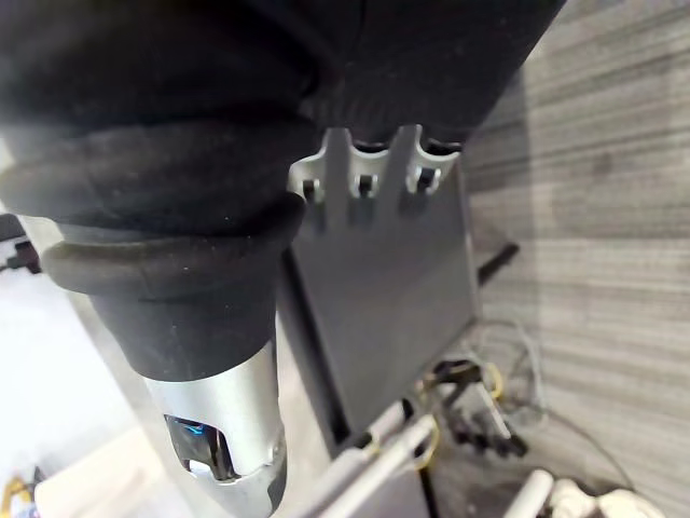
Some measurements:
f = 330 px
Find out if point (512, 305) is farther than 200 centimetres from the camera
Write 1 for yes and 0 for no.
0
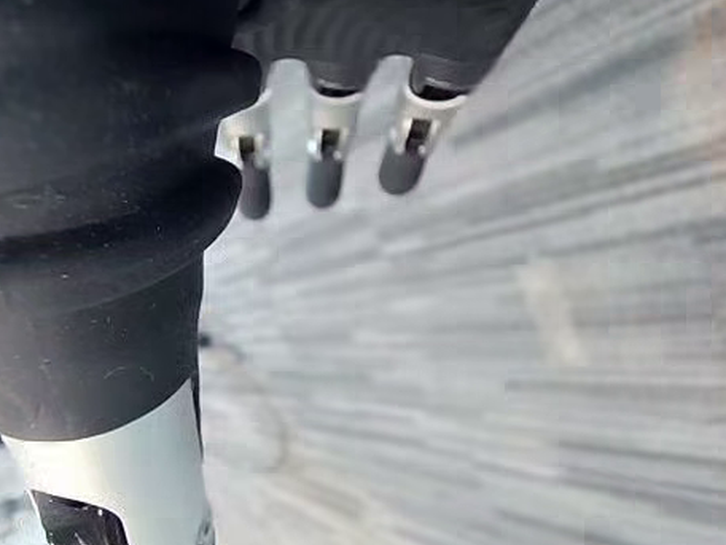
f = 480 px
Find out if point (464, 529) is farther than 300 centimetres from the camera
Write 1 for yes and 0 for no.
0
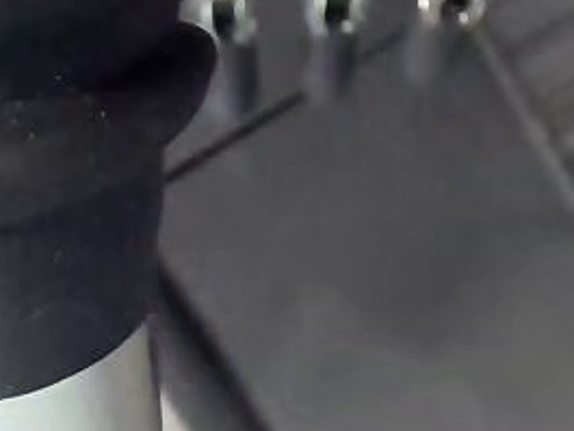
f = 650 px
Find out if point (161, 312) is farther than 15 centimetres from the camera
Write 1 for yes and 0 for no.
1
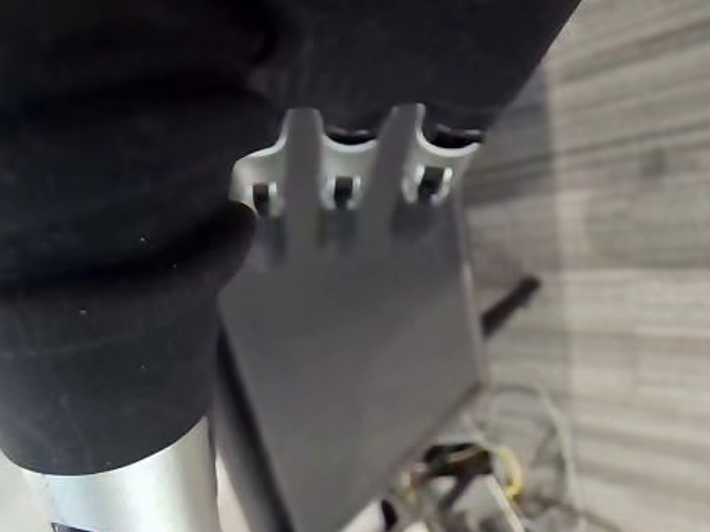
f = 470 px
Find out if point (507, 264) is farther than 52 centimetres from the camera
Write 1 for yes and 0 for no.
1
